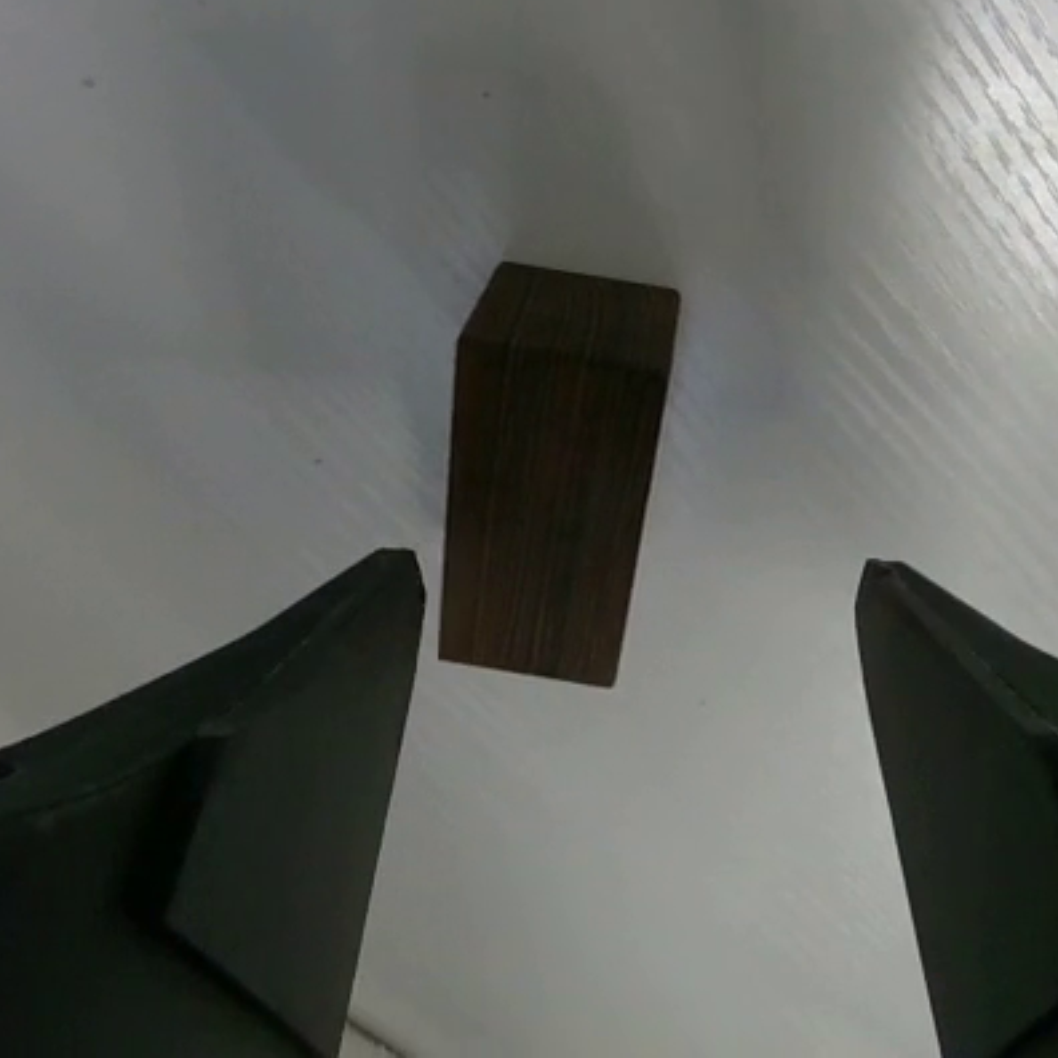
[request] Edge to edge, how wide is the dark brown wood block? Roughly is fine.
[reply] 1 inch
